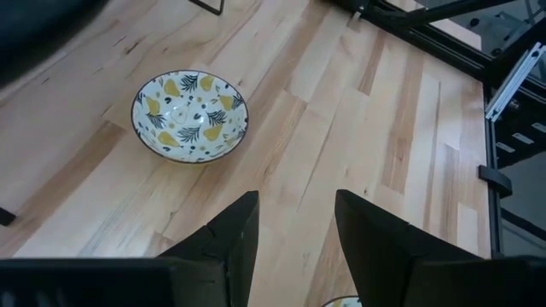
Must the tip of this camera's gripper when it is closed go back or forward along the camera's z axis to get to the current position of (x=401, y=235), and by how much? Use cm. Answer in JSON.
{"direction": "back", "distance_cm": 4.1}

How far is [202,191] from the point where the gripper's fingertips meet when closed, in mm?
226

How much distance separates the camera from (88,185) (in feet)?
0.930

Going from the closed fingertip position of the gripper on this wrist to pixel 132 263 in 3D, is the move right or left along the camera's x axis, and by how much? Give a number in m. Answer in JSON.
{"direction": "left", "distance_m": 0.028}

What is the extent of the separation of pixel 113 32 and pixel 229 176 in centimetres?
27.4

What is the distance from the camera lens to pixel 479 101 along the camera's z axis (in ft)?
1.836

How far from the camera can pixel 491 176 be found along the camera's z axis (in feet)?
1.465

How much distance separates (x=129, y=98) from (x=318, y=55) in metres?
0.316

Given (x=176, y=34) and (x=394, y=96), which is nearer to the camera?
(x=176, y=34)

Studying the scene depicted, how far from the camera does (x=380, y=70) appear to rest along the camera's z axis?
51.8cm

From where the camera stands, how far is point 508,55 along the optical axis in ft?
1.796

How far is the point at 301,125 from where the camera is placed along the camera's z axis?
400mm

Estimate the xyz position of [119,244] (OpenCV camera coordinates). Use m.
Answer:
(-0.151, 0.086, 0.266)

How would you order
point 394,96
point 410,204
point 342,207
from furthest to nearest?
point 394,96 → point 410,204 → point 342,207

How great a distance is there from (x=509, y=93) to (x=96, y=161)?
698 mm

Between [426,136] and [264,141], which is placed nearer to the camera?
[264,141]

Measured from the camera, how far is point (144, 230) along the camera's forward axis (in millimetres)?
278

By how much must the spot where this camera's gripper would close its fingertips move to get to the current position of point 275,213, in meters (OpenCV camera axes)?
(-0.009, 0.048, 0.215)

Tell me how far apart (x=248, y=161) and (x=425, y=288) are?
0.302 m

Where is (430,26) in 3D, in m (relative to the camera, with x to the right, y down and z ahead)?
(0.349, -0.290, 0.613)

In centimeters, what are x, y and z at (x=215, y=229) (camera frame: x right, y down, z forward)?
(-1.5, 1.9, 7.1)

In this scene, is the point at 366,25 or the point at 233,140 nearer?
the point at 233,140

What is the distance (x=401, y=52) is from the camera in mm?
568

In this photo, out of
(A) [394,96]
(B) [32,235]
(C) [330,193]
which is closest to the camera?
(B) [32,235]

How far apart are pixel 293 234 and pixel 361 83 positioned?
0.301 meters

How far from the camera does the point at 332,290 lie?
299 millimetres

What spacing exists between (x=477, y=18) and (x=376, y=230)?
3.830 m
